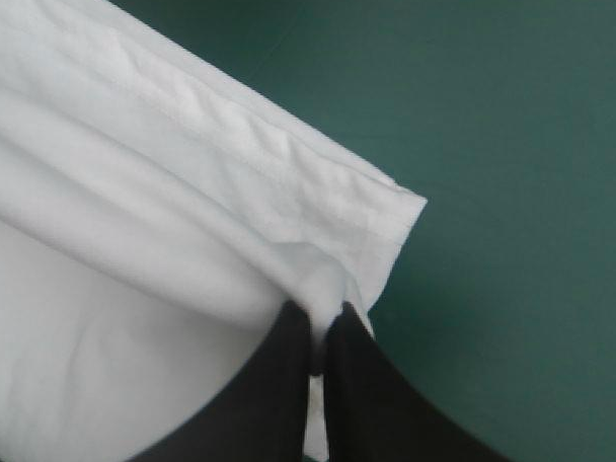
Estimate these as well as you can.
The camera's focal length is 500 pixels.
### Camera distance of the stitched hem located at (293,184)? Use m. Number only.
0.187

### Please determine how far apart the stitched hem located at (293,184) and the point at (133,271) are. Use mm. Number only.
66

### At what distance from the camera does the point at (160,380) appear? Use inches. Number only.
6.4

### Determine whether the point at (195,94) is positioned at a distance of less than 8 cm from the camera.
no

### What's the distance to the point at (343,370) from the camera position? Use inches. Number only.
3.5

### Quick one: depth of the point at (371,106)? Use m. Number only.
0.194

